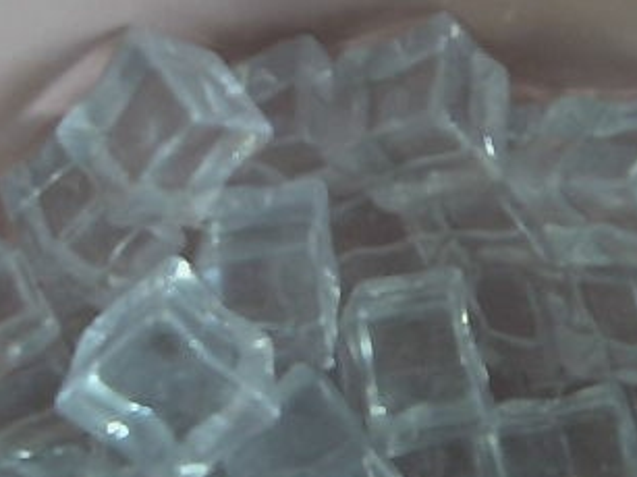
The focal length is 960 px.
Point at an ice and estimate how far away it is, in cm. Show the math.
Position in the image: (167, 382)
Edge pixels: (99, 315), (239, 442)
Size in the image = sqrt((239 - 99)**2 + (442 - 315)**2) = 189 px
Actual size ~ 3.0 cm
Distance from the camera = focal length * actual size / size in the image = 960 * 3.0 / 189 = 15.2 cm
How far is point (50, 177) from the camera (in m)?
0.153
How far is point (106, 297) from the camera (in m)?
0.159
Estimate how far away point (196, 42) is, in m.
0.151
